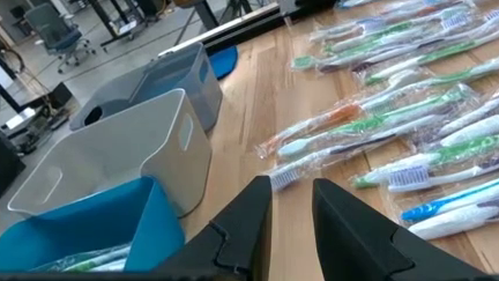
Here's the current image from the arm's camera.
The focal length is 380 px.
Query: To move the blue bin located at x=125, y=214 farther from the frame's centre, would a left or right pan of the camera help?
Result: right
Query: If the image were mistakenly rotated a full 360 degrees, which side of centre would the blue bin located at x=125, y=214 land on, right or left?
Result: left
